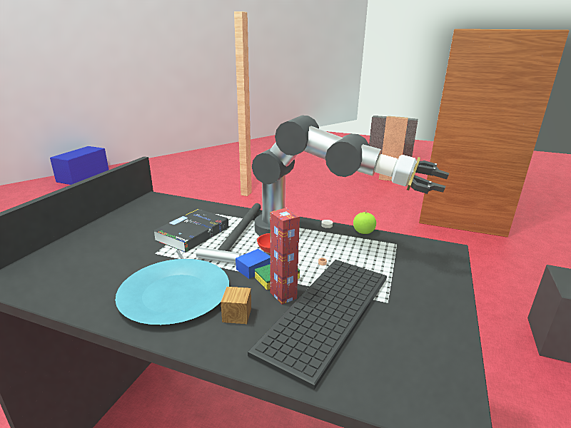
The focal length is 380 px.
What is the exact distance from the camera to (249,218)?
111.3 cm

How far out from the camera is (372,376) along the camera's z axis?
0.624 metres

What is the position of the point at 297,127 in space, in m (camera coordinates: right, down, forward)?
(0.028, -0.204, 0.890)

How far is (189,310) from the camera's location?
2.471 ft

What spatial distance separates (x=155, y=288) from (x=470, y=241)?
7.334 feet

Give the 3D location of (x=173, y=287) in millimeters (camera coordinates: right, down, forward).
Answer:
(-245, 160, 831)

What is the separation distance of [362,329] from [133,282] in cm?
49.8

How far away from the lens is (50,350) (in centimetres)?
105.9

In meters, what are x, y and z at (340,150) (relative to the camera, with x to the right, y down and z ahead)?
(0.125, -0.143, 0.857)

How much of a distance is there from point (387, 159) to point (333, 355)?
1.461ft

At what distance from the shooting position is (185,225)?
1.048m

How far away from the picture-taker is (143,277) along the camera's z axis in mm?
849

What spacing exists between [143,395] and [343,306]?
101.0cm

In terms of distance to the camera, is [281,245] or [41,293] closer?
[281,245]

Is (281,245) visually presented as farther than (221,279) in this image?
No

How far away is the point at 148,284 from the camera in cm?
83.6

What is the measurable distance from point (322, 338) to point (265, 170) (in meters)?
0.462

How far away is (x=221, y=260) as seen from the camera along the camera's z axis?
924 mm

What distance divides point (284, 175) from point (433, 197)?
1.906 m

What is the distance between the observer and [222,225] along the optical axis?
107.5 centimetres

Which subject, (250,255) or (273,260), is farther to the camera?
(250,255)
